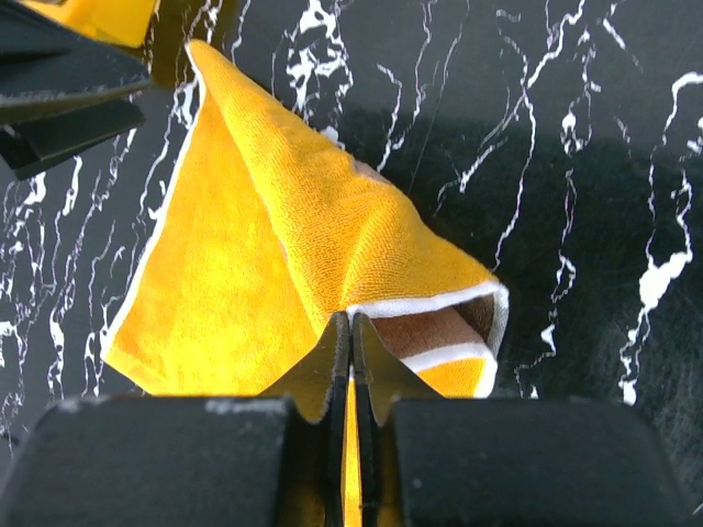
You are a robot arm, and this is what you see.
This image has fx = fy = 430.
### am i right that point x=20, y=342 is further from camera than point x=338, y=108
yes

### Guess how far point x=30, y=155 is from the lens. Report lengths in metres.
0.24 meters

### Given 0.6 meters, is point x=207, y=143 nearer the camera than that?
yes

